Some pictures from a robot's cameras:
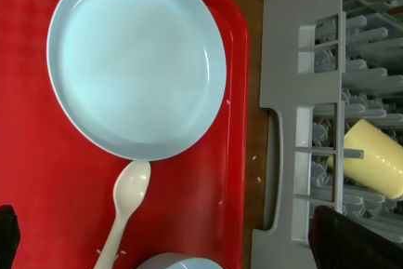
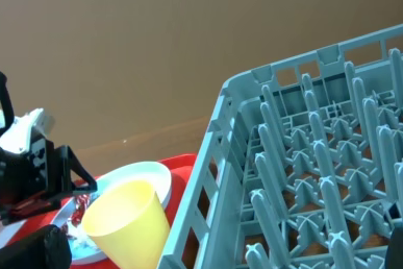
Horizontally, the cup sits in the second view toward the left.
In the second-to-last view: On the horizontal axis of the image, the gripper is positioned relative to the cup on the left.
